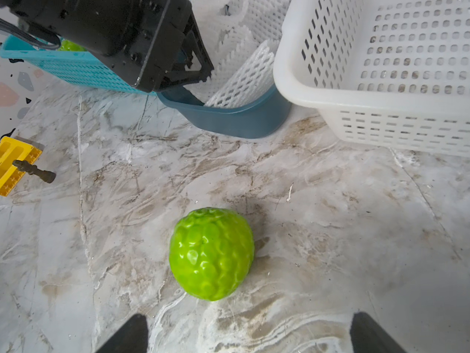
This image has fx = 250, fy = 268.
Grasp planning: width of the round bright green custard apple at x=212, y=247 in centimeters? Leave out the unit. 6.8
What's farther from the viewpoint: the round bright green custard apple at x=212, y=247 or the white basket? white basket
